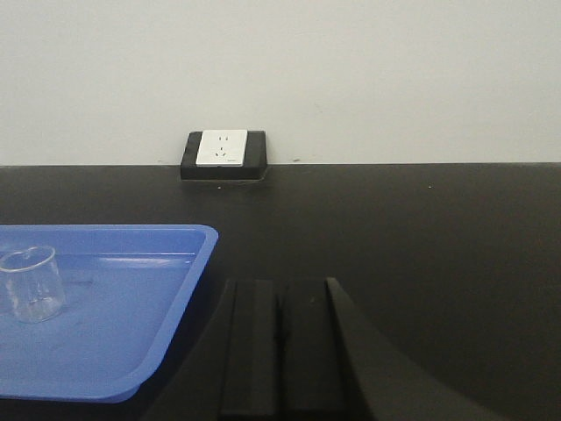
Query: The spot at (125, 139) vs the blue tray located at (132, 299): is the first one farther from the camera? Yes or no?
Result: Yes
